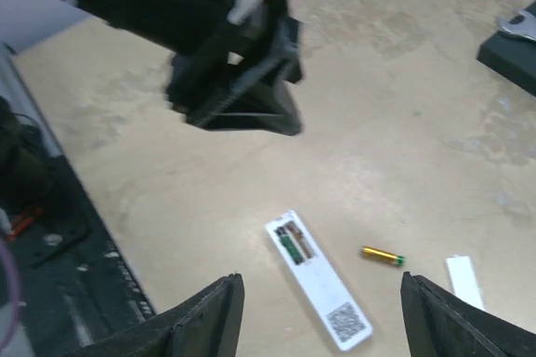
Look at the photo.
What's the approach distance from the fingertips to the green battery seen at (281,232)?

about 176 mm

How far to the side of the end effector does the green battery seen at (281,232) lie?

46 mm to the left

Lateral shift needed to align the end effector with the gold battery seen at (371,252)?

46 mm to the right

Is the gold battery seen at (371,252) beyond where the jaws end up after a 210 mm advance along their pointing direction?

no

